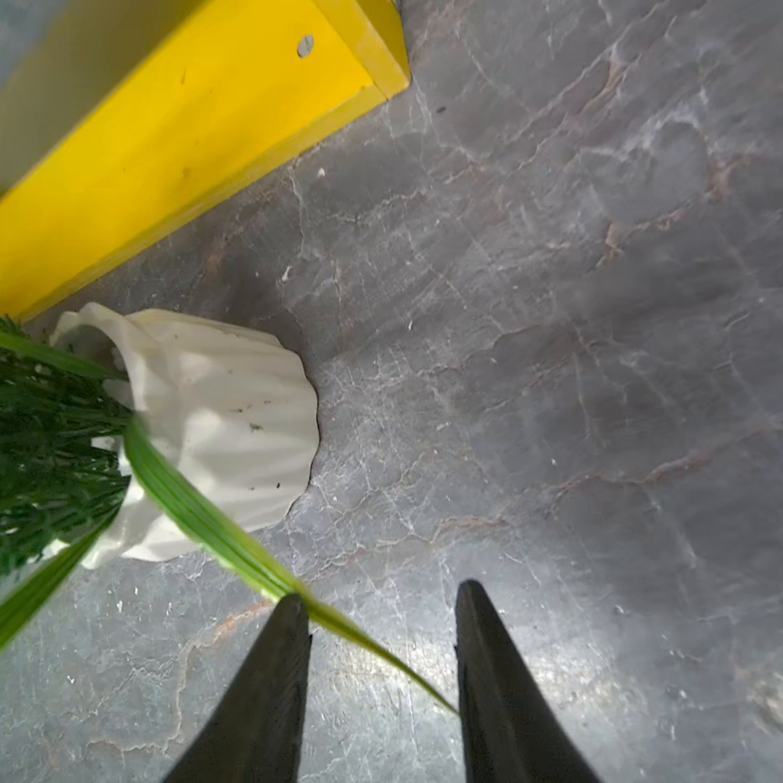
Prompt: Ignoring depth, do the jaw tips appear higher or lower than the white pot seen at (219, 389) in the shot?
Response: Lower.

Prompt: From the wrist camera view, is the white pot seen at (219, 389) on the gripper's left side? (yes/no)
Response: Yes.

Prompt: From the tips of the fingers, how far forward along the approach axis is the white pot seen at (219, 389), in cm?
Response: About 7 centimetres.

